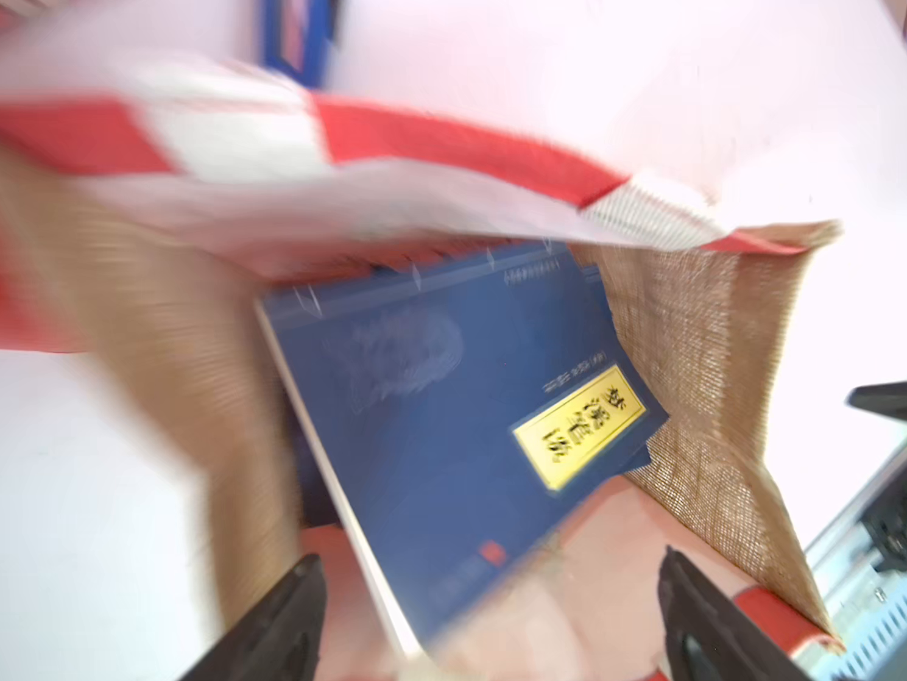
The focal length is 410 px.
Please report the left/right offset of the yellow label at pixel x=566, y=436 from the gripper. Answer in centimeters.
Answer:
4 cm to the right
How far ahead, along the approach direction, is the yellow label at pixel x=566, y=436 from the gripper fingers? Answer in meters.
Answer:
0.10 m
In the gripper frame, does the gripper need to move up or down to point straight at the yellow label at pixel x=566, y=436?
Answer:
down
